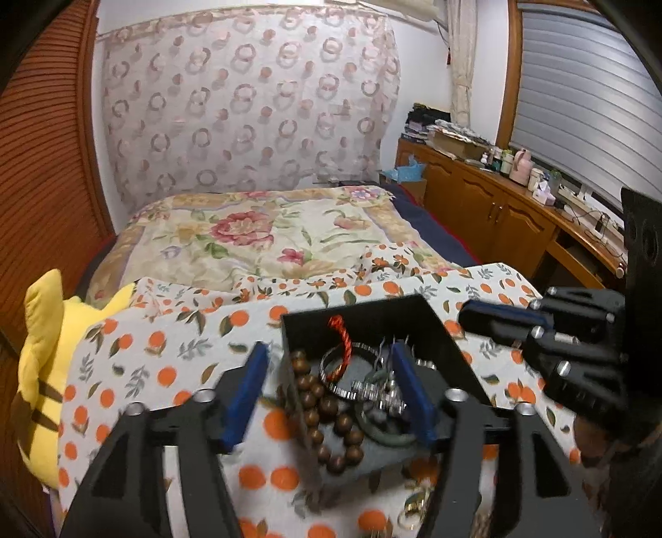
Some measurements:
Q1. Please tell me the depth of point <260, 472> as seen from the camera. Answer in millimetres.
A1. It's about 143mm away.

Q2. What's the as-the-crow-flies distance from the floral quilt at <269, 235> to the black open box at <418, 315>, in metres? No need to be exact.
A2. They're about 0.79m apart.

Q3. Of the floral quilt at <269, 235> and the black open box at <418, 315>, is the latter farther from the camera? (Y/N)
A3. N

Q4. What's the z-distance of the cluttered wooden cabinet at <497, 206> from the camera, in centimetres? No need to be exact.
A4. About 121cm from the camera.

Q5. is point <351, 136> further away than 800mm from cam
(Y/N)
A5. Y

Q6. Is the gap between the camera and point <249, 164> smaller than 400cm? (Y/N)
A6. Y

